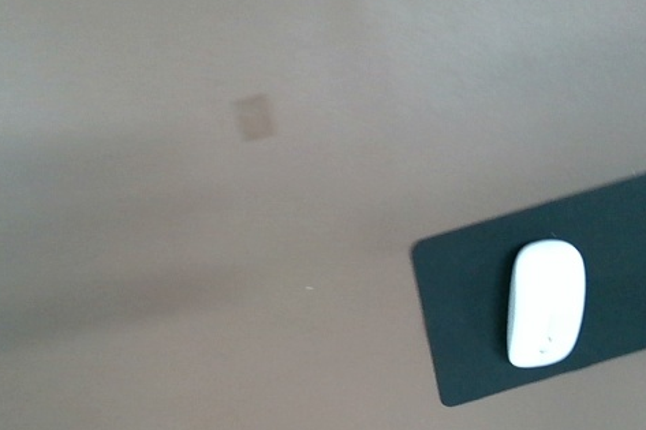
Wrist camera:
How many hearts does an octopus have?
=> Three
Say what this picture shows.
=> It shows a white computer mouse on a dark mat, lying on a mostly bare brownish-grey surface.
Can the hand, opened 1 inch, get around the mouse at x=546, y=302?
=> No.
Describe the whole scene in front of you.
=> I see a plain, brownish-grey surface with soft shadows across its left side. A white computer mouse rests on a dark mat that runs off the right edge of the view. There is also a small, faint brownish square mark toward the top, left of centre.
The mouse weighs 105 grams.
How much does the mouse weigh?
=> 105 grams
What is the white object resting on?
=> The white computer mouse is resting on a dark mat.
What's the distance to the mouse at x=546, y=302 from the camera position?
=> Estimated at 16.7 inches.
